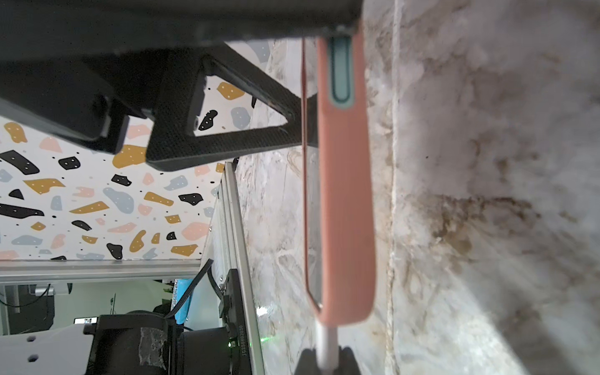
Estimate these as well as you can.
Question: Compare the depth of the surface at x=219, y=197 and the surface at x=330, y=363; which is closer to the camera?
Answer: surface at x=330, y=363

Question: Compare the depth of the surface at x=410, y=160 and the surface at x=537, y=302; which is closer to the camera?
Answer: surface at x=537, y=302

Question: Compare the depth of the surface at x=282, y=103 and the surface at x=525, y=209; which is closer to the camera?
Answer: surface at x=525, y=209

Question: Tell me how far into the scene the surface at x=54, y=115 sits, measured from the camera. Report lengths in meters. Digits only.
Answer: 0.086

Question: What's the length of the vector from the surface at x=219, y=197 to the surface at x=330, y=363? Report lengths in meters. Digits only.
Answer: 0.517

